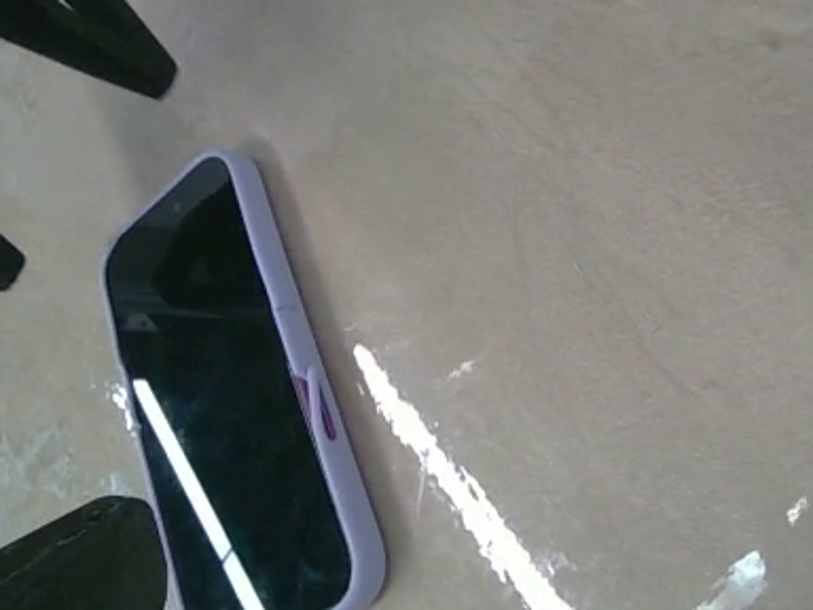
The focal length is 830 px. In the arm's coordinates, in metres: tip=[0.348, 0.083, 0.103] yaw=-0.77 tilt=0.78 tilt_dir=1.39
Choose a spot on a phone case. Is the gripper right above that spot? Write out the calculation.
Phone case: at (284, 299)
Going straight down, the gripper lands at: (746, 482)
Gap right in the picture ≈ -0.134 m
Gap up in the picture ≈ 0.047 m
Picture right, in the arm's axes = (cos(yaw), sin(yaw)) = (cos(-0.77), sin(-0.77)) = (0.718, -0.696)
Picture up, in the arm's axes = (-sin(yaw), cos(yaw)) = (0.696, 0.718)
Move = gap right × picture right + gap up × picture up = -0.134 × (0.718, -0.696) + 0.047 × (0.696, 0.718) = (-0.064, 0.127) m
Goal = tip + move = (0.348, 0.083) + (-0.064, 0.127) = (0.284, 0.210) m
Length of the move = √((-0.064)² + 0.127²) = 0.142 m
Lined up (within 0.02 m)? 0.142 ≥ 0.02, so no
